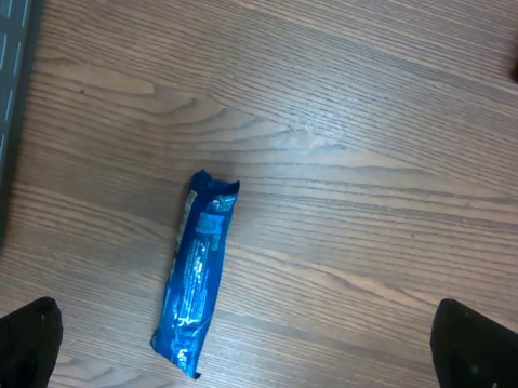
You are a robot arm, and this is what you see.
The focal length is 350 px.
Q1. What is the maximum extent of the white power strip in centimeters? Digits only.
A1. Not in frame

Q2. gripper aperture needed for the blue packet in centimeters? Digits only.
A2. 4.6

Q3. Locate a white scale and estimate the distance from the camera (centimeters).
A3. No white scale visible

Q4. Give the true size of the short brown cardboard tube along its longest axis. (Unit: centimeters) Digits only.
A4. Not in view

